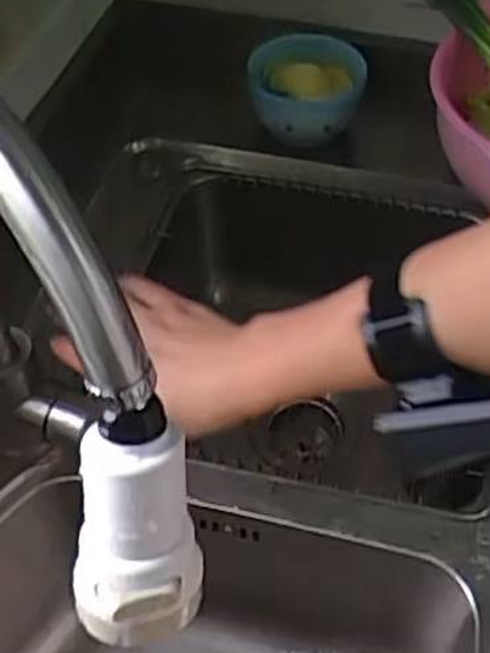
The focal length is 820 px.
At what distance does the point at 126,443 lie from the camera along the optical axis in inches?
12.62

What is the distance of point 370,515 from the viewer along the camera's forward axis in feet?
1.903

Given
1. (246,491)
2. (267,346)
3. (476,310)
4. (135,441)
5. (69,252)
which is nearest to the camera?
(69,252)

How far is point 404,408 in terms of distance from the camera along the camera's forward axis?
0.411 meters

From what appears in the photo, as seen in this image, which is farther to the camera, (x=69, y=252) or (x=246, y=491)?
(x=246, y=491)

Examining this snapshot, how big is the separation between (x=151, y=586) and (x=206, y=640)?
398mm

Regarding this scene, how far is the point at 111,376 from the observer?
0.302 m

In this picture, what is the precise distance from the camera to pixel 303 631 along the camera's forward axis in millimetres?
692

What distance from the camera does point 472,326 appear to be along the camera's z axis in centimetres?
37.7

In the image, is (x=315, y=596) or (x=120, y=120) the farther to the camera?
(x=120, y=120)

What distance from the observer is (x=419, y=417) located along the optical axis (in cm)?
40.6

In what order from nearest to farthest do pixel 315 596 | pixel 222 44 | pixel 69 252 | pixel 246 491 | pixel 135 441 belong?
pixel 69 252 → pixel 135 441 → pixel 246 491 → pixel 315 596 → pixel 222 44

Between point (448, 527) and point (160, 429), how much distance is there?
1.052 ft

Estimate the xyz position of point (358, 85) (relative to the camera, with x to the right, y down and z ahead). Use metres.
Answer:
(0.109, -0.233, 0.771)

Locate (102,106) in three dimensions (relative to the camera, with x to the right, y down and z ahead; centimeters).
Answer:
(-13.9, -21.5, 79.1)

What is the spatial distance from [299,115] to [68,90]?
21.8 cm

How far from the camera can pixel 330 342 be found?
0.422 meters

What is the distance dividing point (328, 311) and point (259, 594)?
348mm

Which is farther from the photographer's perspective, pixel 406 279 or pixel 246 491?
pixel 246 491

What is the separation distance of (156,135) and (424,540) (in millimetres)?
481

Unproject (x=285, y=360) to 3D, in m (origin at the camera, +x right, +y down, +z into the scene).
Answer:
(0.022, 0.018, 0.436)

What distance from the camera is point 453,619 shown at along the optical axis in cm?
57.8

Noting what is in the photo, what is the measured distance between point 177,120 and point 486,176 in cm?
33.6
